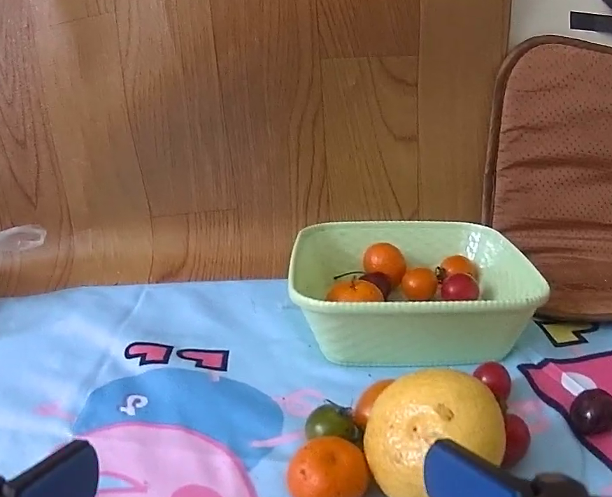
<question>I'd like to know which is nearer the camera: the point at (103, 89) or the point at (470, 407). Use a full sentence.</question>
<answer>Of the point at (103, 89) and the point at (470, 407), nearest the camera position is the point at (470, 407).</answer>
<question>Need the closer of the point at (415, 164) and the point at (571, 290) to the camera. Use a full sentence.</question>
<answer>In the comparison between the point at (415, 164) and the point at (571, 290), the closer to the camera is the point at (571, 290).</answer>
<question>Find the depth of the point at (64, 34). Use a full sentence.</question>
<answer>Seen from the camera, the point at (64, 34) lies at a depth of 43.0 cm.</answer>
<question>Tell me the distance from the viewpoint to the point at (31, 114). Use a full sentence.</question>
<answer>The distance from the camera to the point at (31, 114) is 46.3 cm.</answer>
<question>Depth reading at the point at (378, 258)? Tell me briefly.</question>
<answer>The point at (378, 258) sits 43.1 cm from the camera.</answer>
